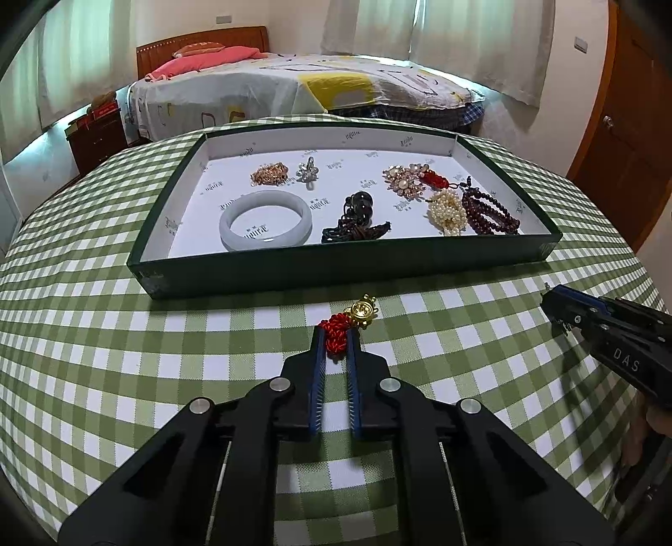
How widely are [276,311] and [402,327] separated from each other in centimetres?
7.2

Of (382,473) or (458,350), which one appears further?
(458,350)

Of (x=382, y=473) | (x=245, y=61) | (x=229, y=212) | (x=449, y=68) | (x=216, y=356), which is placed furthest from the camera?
(x=245, y=61)

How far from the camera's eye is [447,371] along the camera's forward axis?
0.124m

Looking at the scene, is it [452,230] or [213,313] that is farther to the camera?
[452,230]

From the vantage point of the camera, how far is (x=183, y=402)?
101 mm

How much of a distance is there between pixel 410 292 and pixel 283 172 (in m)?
0.162

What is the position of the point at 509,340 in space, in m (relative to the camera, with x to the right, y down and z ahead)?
(0.112, 0.045, 0.137)

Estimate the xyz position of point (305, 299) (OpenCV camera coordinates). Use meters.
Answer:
(-0.018, 0.016, 0.150)

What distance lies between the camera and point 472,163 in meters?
0.279

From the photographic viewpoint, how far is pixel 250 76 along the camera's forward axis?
0.451 metres

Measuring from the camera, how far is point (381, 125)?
0.916 feet

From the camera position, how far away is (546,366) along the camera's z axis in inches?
4.83

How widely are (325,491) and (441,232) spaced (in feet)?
0.639

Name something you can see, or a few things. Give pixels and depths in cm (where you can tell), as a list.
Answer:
- dark brown pendant [357, 219]: 18.8 cm
- bed [294, 88]: 40.5 cm
- pale bangle [266, 221]
- green tray [336, 269]: 14.4 cm
- gold pendant [361, 312]: 14.1 cm
- wooden door [622, 126]

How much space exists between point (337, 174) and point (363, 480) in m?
0.249

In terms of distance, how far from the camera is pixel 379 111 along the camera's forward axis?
571 millimetres

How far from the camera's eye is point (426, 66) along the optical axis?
123.2 cm
